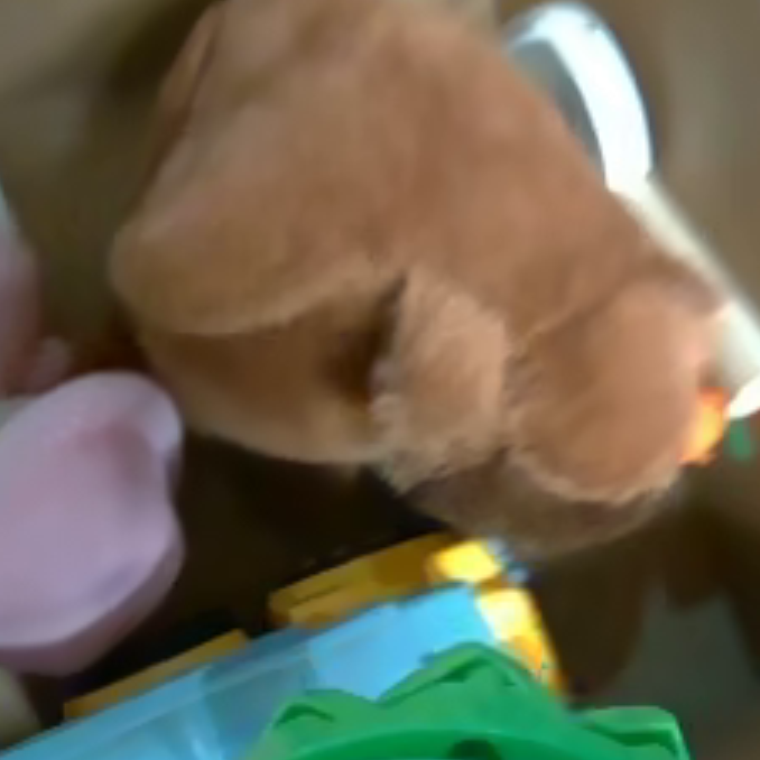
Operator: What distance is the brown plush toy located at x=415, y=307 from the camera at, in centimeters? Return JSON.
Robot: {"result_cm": 16.5}
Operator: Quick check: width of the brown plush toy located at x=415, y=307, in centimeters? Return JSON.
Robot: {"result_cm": 6.9}
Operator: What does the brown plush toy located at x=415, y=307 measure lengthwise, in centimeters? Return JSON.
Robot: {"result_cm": 9.8}
